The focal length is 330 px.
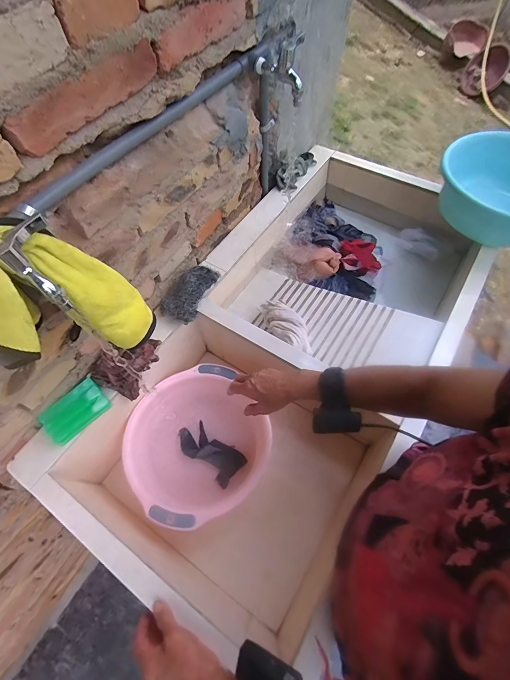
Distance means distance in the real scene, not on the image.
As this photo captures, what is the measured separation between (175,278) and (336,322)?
0.383 metres

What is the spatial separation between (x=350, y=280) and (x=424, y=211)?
0.414m

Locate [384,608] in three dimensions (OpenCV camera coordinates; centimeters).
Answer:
(10.9, 22.6, 27.8)

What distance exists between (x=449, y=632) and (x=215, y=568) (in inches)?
20.96

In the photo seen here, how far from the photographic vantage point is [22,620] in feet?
2.873

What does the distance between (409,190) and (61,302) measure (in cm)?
107.3

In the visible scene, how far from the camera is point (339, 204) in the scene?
3.865 ft

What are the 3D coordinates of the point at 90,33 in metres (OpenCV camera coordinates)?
(-0.183, -0.341, 0.366)

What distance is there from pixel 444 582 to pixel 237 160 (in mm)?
793

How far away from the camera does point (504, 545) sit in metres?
0.210

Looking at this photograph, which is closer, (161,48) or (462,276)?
(161,48)

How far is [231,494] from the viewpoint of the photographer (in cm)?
65.3

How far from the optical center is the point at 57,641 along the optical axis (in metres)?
0.995

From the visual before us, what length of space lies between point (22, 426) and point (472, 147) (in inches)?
49.84

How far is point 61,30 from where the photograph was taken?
341mm

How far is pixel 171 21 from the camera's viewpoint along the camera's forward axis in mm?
446

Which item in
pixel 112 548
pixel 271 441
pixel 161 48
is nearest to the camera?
pixel 161 48

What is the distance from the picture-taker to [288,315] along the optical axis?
2.456ft

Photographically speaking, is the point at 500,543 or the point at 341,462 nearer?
the point at 500,543

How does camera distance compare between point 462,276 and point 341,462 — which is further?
point 462,276

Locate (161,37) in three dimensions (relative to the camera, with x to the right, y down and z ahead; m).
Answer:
(-0.126, -0.407, 0.443)

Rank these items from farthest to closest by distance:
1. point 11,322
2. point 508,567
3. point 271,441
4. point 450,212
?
point 450,212, point 271,441, point 11,322, point 508,567

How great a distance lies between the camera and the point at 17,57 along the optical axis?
32.0cm
